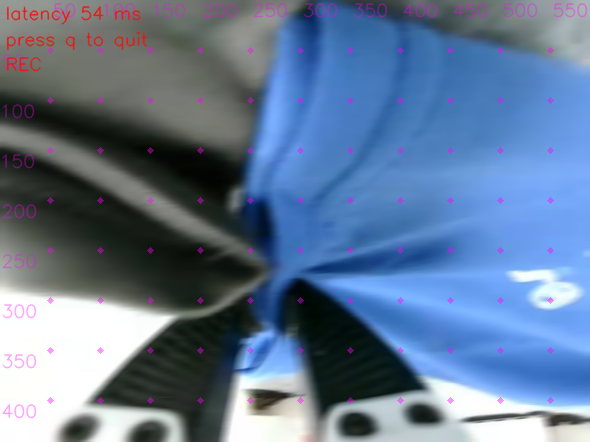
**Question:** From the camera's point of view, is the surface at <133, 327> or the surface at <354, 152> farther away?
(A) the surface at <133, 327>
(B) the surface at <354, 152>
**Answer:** (A) the surface at <133, 327>

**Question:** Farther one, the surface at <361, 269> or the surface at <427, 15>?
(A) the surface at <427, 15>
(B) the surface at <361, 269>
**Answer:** (B) the surface at <361, 269>

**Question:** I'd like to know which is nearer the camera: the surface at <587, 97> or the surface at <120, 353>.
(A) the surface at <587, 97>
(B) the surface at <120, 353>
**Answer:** (A) the surface at <587, 97>

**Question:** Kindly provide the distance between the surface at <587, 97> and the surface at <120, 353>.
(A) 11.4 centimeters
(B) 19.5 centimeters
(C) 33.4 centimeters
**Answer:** (B) 19.5 centimeters

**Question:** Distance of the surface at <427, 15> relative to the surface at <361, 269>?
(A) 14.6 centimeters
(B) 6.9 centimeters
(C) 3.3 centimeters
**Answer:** (B) 6.9 centimeters

